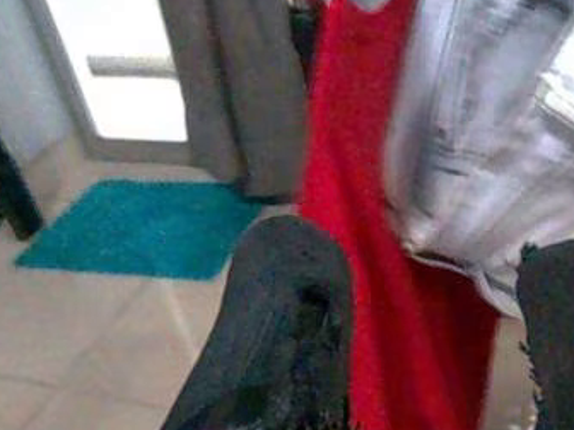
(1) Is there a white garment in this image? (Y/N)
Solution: Y
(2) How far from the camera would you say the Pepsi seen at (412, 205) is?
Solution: I can't spot any Pepsi.
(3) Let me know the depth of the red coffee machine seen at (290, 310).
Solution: I can't spot any red coffee machine.
